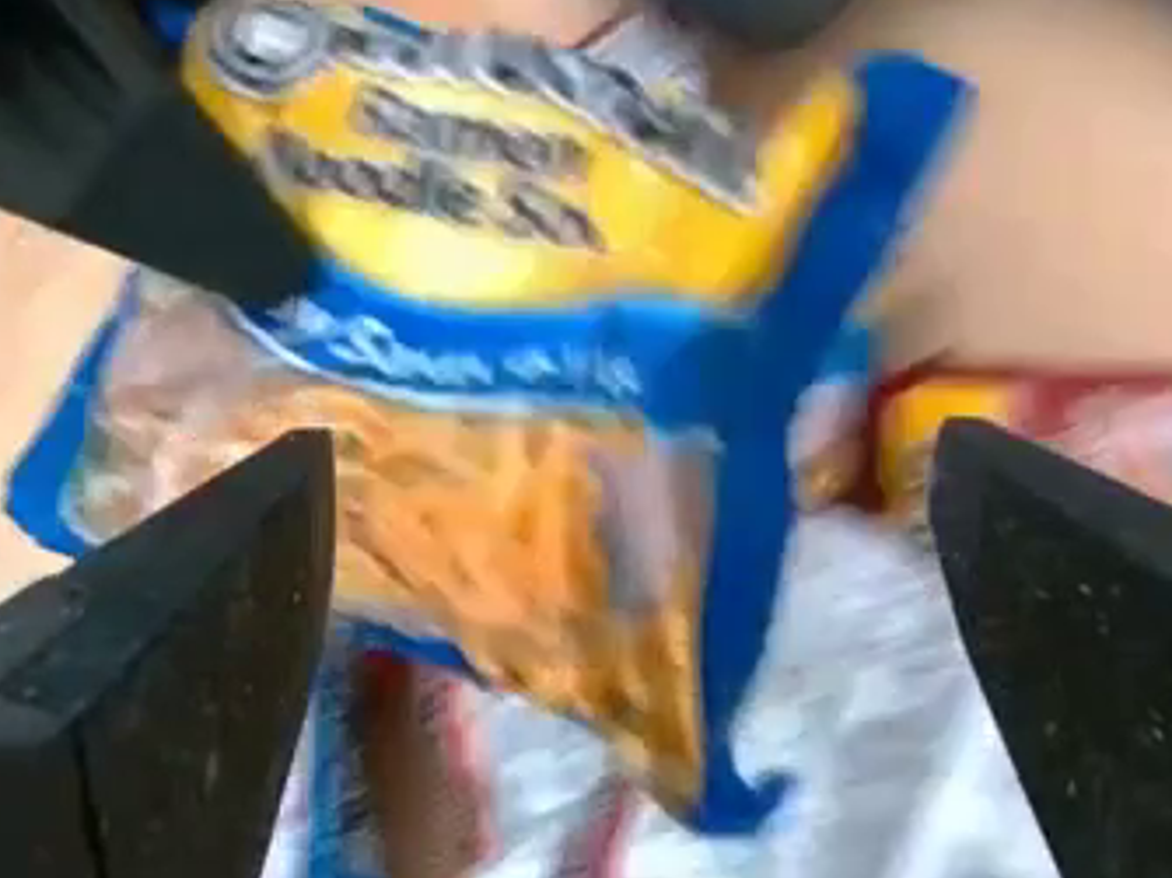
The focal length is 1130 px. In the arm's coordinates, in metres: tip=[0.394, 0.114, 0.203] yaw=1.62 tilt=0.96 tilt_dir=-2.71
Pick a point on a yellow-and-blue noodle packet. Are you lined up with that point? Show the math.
Yellow-and-blue noodle packet: pixel (551, 344)
Where the gripper would land if lowered straight down: (928, 691)
Offset right in the image ≈ -0.022 m
Offset up in the image ≈ 0.031 m
Image right, in the arm's axes = (cos(yaw), sin(yaw)) = (cos(1.62), sin(1.62)) = (-0.049, 0.999)
Image up, in the arm's axes = (-sin(yaw), cos(yaw)) = (-0.999, -0.049)
Move = offset right * image right + offset up * image up = -0.022 * (-0.049, 0.999) + 0.031 * (-0.999, -0.049) = (-0.030, -0.023) m
New position = tip + move = (0.394, 0.114) + (-0.030, -0.023) = (0.364, 0.091) m
Length of the move = sqrt((-0.030)^2 + (-0.023)^2) = 0.038 m
Lined up (within 0.02 m)? 0.038 >= 0.02, so no
